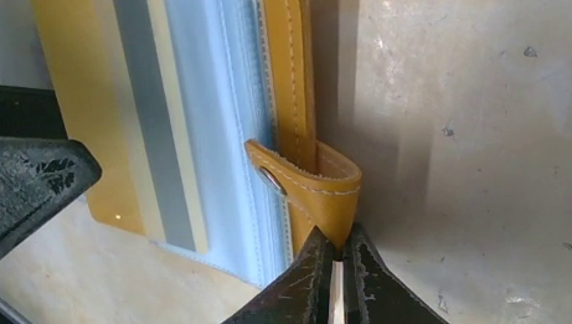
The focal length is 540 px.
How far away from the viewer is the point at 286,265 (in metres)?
0.162

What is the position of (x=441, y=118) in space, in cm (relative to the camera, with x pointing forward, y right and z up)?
(11.8, 3.5, 1.0)

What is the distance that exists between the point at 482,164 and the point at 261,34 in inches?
2.39

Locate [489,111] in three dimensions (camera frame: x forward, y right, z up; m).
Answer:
(0.110, 0.044, 0.011)

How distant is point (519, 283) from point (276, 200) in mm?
67

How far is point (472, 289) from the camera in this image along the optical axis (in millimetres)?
132

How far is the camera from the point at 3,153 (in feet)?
0.461

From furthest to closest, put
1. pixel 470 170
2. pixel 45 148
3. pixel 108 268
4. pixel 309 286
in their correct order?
pixel 108 268 → pixel 45 148 → pixel 470 170 → pixel 309 286

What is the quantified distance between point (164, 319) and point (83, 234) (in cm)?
5.6

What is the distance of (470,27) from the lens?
106 mm

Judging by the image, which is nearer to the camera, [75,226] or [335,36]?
[335,36]

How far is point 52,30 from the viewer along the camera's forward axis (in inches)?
6.84

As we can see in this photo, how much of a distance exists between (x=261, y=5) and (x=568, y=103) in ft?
0.236

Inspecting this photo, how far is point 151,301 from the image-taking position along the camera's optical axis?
246mm

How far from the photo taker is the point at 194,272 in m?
0.213

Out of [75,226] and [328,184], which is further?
[75,226]

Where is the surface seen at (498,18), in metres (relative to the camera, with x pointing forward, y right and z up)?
(0.102, 0.042, 0.029)

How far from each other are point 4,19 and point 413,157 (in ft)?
0.516

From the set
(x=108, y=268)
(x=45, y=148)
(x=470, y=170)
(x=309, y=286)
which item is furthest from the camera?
(x=108, y=268)

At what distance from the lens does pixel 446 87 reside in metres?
0.115

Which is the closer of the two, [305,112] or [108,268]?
[305,112]

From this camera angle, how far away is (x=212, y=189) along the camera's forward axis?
0.164 meters

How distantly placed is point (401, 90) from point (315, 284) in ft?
0.166
